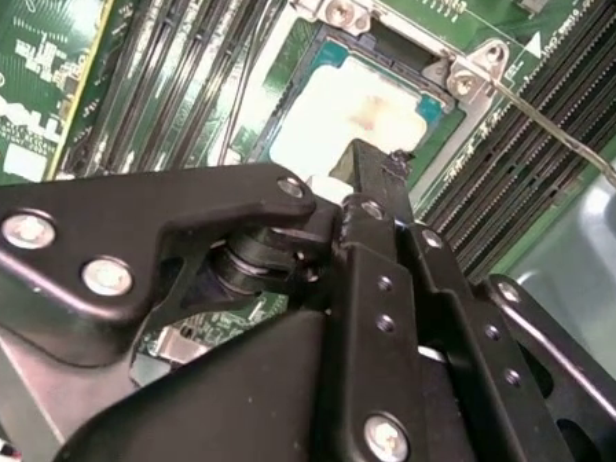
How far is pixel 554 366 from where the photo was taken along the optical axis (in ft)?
0.338

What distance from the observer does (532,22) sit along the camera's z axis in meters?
0.165

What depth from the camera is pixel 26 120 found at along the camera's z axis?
0.189 metres

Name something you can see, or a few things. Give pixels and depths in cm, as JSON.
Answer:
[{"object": "thin locking lever", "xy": [567, 139], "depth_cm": 18.1}]

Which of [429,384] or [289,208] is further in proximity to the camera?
[289,208]

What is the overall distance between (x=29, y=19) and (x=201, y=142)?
6.4cm

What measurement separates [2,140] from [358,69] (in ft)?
0.418

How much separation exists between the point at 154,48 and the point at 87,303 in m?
0.127

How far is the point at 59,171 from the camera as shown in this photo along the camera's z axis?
0.172 meters

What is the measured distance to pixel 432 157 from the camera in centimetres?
19.3

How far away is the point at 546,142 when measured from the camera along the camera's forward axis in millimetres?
188

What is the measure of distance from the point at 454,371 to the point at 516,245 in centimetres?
13.6

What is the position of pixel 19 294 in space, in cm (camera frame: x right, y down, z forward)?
(-3.3, 0.7, 6.4)

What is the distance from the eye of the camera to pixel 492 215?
20.4 centimetres

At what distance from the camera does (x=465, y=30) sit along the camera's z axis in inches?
6.57

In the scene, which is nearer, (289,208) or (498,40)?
(289,208)

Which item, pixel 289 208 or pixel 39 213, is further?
pixel 289 208

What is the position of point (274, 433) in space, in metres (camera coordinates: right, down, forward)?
(-0.004, 0.024, 0.065)
